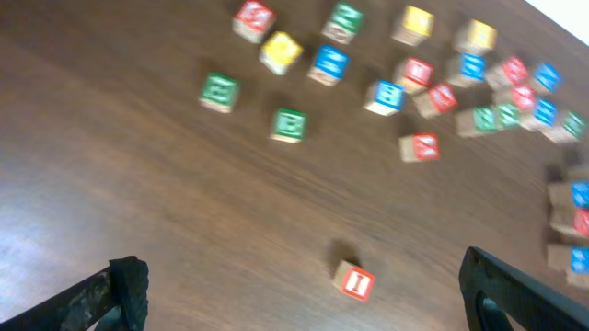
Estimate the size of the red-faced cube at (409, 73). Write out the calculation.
Physical span ≈ 4.4 cm
Edge pixels: (397, 68), (428, 83)
Span in pixels = √((428 - 397)² + (83 - 68)²) = 34 px
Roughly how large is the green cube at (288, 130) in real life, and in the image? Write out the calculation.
Physical span ≈ 3.4 cm
Edge pixels: (287, 141), (292, 111)
Span in pixels = √((292 - 287)² + (141 - 111)²) = 30 px
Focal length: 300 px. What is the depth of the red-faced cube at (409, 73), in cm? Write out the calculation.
Distance from the camera = focal length × physical span / span in pixels = 300 × 4.4 / 34 = 38.8 cm
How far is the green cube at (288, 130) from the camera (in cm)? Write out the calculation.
Distance from the camera = focal length × physical span / span in pixels = 300 × 3.4 / 30 = 34.0 cm
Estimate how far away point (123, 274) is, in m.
0.082
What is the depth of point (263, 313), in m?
0.341
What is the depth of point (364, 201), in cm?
37.4
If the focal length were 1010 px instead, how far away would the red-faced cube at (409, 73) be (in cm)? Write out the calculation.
Distance from the camera = focal length × physical span / span in pixels = 1010 × 4.4 / 34 = 130.7 cm
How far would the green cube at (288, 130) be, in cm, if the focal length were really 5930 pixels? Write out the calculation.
Distance from the camera = focal length × physical span / span in pixels = 5930 × 3.4 / 30 = 672.1 cm
